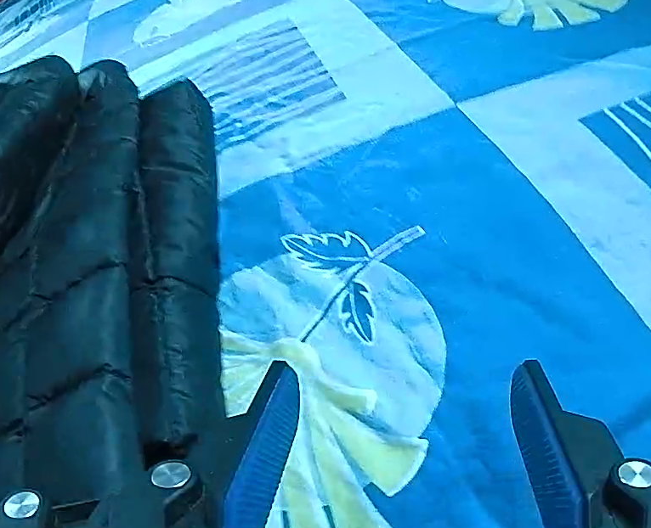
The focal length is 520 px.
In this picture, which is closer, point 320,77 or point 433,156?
point 433,156

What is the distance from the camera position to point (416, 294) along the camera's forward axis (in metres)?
0.184

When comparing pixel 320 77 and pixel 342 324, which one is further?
pixel 320 77

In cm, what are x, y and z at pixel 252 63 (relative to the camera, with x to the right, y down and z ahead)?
(-5.2, -13.3, 33.2)

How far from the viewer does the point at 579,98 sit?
9.05 inches

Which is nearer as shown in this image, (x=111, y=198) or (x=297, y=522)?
(x=297, y=522)

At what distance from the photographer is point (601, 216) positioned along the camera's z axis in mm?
183

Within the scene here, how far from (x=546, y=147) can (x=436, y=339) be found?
0.108 meters

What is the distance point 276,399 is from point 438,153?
155 millimetres

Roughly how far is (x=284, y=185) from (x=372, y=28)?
0.509 ft

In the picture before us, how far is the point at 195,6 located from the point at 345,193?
0.353 meters

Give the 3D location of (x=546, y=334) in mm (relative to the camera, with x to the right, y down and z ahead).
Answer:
(72, 24, 160)

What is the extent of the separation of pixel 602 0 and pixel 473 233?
0.237 metres

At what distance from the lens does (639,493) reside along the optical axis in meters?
0.063

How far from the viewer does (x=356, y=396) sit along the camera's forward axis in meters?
0.166

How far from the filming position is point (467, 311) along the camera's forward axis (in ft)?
0.571

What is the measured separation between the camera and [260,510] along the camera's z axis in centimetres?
8.6

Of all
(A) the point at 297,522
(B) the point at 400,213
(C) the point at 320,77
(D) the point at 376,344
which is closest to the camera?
(A) the point at 297,522

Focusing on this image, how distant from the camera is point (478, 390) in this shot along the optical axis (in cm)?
15.6

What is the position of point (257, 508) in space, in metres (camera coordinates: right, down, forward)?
(-0.013, 0.043, 0.085)

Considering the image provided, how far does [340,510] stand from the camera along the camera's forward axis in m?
0.143

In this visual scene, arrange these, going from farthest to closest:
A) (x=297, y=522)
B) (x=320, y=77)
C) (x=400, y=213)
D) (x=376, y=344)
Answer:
(x=320, y=77) > (x=400, y=213) > (x=376, y=344) > (x=297, y=522)

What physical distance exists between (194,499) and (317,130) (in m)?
0.211
